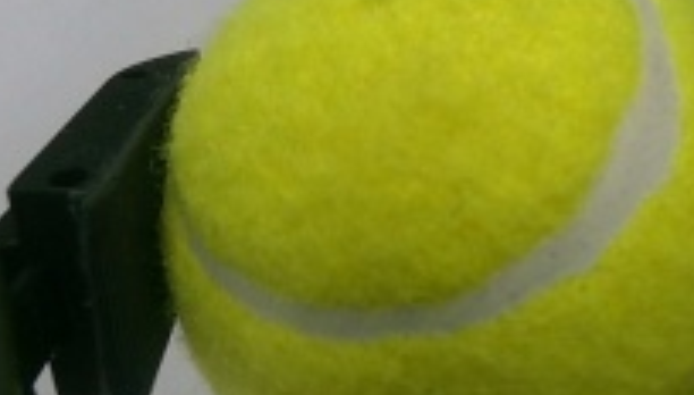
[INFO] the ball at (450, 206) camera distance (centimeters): 6
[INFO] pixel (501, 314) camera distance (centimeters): 6
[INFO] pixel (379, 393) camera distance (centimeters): 6
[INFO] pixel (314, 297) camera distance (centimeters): 7
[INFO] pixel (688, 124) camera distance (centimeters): 6
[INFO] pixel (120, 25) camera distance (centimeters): 29
